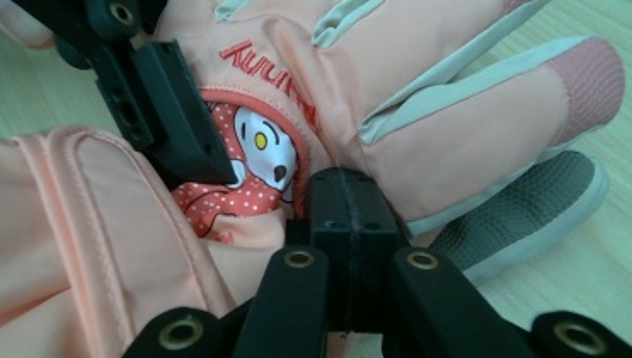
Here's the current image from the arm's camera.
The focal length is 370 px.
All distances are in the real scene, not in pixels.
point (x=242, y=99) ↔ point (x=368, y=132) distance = 3.6 cm
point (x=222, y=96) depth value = 9.6 cm
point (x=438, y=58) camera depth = 8.7 cm
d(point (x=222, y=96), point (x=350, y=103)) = 3.3 cm
